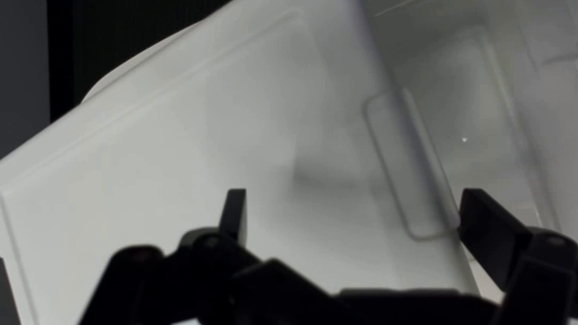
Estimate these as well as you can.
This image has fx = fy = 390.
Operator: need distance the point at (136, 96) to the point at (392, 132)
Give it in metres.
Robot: 0.131 metres
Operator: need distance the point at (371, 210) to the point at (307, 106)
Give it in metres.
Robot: 0.051 metres
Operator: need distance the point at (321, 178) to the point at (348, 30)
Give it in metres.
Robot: 0.062 metres
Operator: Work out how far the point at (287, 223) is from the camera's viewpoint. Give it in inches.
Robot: 7.0 inches
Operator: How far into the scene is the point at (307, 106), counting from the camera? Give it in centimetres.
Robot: 16.9 centimetres
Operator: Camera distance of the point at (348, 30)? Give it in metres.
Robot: 0.159 metres
